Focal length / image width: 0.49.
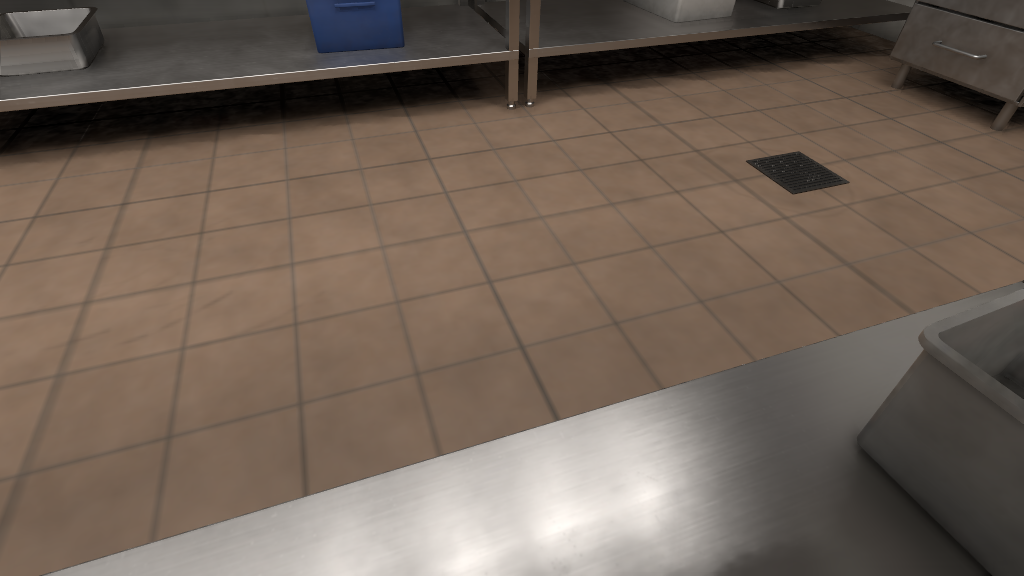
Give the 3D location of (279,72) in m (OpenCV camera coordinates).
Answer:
(-0.679, -0.629, 1.516)

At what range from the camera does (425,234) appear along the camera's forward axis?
126.1cm

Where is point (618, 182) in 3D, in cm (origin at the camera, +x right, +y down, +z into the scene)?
(30.0, -29.7, 146.2)

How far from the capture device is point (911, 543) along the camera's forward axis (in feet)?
1.734

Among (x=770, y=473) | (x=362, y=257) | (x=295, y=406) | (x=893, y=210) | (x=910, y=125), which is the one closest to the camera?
(x=770, y=473)

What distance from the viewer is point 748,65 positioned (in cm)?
222.4

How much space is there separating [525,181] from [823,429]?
1.012 metres

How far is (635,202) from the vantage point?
138.4cm

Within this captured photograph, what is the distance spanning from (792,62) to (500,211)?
174.0cm

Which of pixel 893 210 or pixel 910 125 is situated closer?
pixel 893 210

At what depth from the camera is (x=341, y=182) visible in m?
1.440

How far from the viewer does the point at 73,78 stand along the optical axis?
1457mm

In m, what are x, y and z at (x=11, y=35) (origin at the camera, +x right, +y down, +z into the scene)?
(-1.528, -0.771, 1.586)

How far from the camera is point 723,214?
1346 mm

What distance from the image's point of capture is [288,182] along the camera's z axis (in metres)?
1.436

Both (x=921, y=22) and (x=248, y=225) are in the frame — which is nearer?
(x=248, y=225)

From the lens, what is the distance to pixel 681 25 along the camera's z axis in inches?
76.87

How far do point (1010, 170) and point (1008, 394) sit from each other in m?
1.591

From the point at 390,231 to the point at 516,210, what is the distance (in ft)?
1.064

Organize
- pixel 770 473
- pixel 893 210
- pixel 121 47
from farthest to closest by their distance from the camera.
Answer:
1. pixel 121 47
2. pixel 893 210
3. pixel 770 473

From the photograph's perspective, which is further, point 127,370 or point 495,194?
point 495,194

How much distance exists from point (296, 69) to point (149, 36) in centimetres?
65.9

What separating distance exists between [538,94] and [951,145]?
1.368 m
